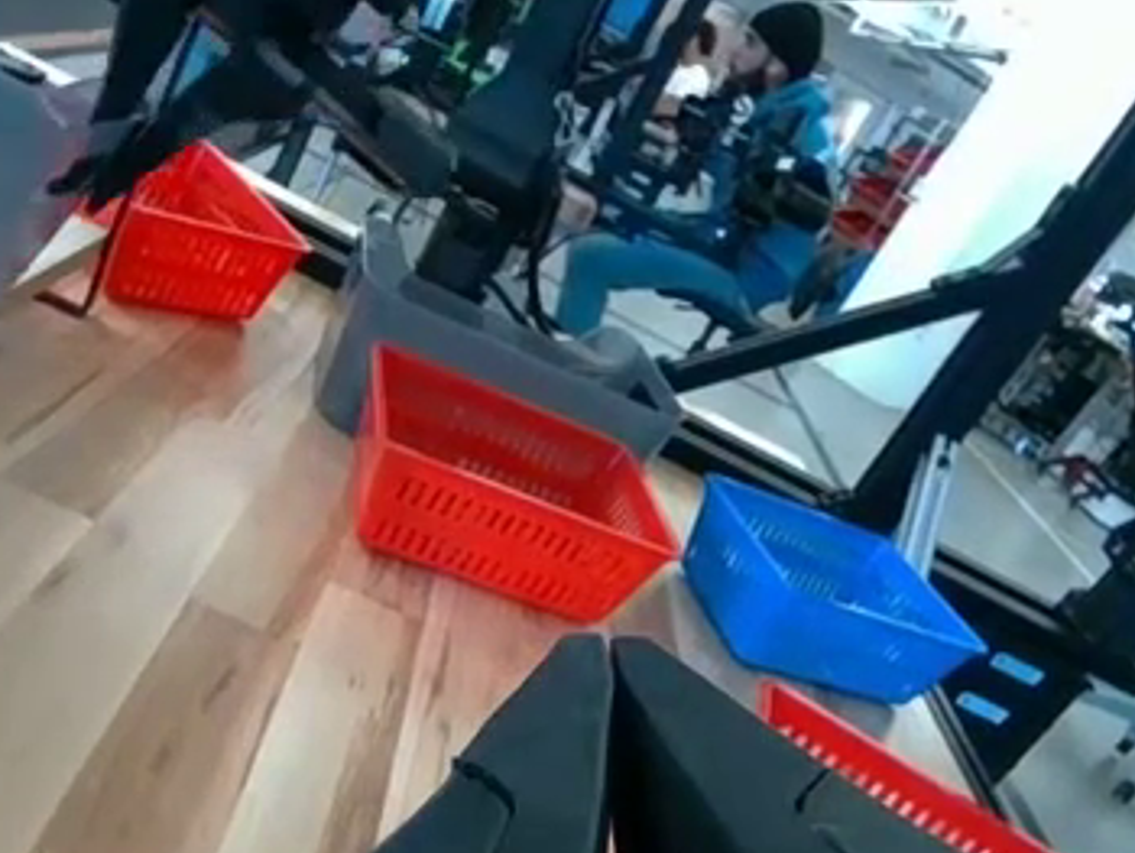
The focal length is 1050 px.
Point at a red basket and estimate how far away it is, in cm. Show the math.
Location: (504, 497)
Opposite edges: (360, 439), (664, 561)
Apparent size = sqrt((664 - 360)^2 + (561 - 439)^2) = 328 px
Actual size ≈ 14.9 cm
Depth = focal length * actual size / apparent size = 1050 * 14.9 / 328 = 47.7 cm
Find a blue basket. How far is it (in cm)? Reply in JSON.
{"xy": [828, 614], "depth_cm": 54.5}
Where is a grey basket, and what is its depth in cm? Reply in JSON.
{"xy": [575, 377], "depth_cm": 55.9}
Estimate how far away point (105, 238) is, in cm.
50.6
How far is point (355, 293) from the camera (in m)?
0.55
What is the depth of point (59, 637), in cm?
33.4
